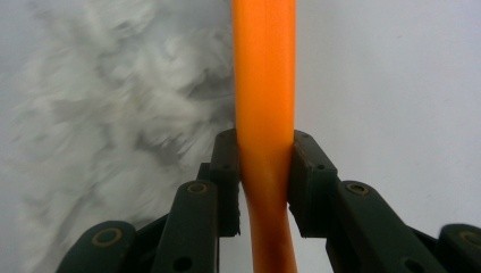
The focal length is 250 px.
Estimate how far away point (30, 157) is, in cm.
14.1
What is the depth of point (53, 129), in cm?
13.8
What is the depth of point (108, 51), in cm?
14.4
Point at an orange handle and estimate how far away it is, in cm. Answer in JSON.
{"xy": [264, 17], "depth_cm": 8.0}
